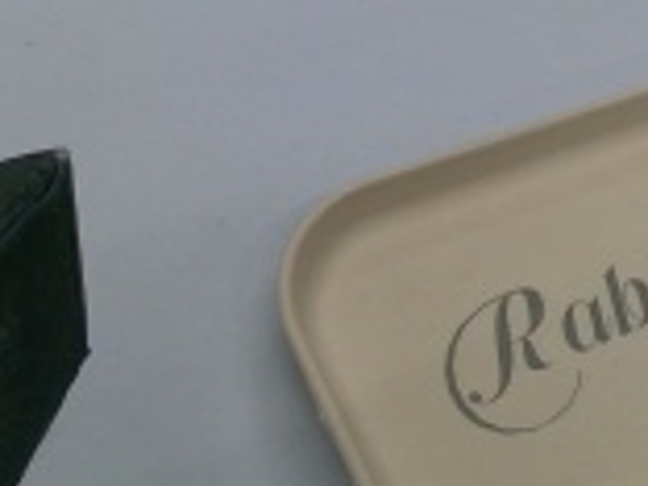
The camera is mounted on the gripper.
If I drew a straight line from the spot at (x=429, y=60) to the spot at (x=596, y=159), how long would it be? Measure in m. 0.060 metres
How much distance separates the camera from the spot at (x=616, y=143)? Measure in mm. 242 millimetres
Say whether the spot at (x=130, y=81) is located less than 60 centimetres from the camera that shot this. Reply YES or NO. YES
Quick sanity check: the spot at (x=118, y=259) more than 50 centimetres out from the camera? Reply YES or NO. NO
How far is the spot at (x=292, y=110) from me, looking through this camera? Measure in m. 0.254 metres
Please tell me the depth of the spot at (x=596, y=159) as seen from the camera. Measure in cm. 23.8 centimetres
